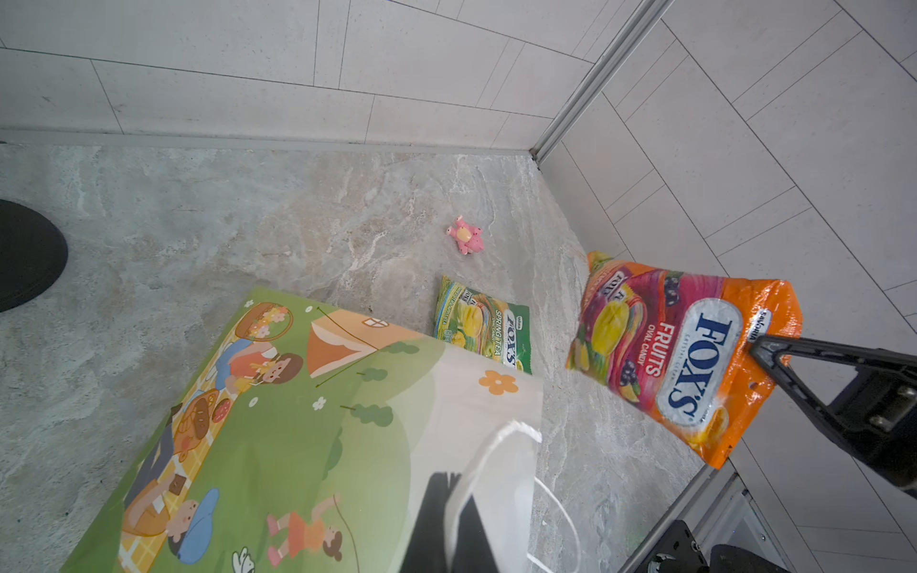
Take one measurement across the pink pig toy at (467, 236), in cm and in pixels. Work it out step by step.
Physical size ~ 6.7 cm
Opposite edges: (455, 220), (479, 252)
Size in the image = sqrt((479 - 455)**2 + (252 - 220)**2) = 40 px
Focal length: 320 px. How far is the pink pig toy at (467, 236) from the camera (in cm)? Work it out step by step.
Depth = focal length * physical size / size in the image = 320 * 6.7 / 40 = 53.6 cm
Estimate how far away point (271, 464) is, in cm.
19.2
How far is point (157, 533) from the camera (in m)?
0.203
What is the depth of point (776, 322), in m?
0.237
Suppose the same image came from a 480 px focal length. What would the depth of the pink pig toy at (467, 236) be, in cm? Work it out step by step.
Depth = focal length * physical size / size in the image = 480 * 6.7 / 40 = 80.4 cm
